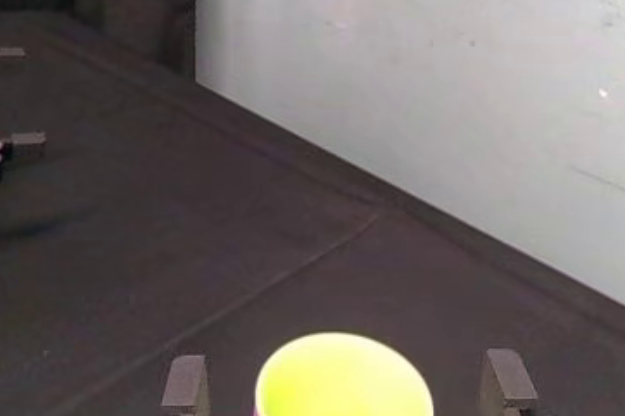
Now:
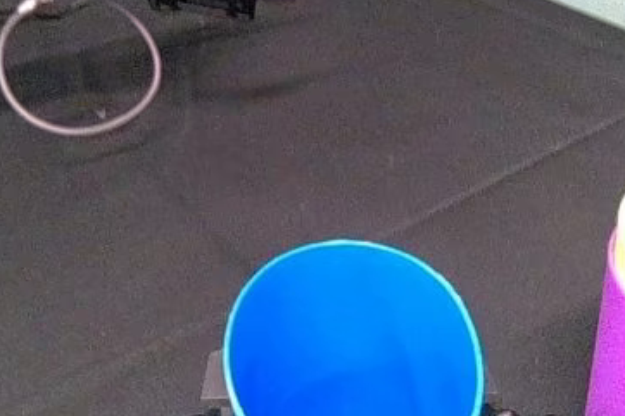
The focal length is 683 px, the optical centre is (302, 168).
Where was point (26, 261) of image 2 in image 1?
out of view
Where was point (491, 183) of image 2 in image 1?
[218, 317]
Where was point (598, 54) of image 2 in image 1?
[320, 186]
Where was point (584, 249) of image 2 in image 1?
hidden
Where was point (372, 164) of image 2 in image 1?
[114, 305]
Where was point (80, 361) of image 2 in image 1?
out of view
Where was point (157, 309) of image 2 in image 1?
out of view
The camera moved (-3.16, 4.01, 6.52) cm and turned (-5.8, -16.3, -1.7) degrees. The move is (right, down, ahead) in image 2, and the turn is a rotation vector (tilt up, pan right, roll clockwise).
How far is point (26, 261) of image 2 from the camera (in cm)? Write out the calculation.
In image 1: out of view, so can't triangulate
Depth by eye: about 31.0 cm
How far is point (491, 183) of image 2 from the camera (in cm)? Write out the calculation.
In image 1: (218, 317)
Lens distortion: small
Corrected for the turn = (218, 317) rotated by (5.8, 16.3, 1.7) degrees = (410, 246)
Disparity in x = 410 - 491 = -81 px
Pixels from centre = 410 - 302 = 108 px
Depth = (focal length * move right - pixels from centre * move ahead) / disparity = (683 * (-3.16) - 108 * 6.52) / (-81) = (-2158.28 - 704.16) / (-81) = -2862.44 / (-81) = 35.3 cm
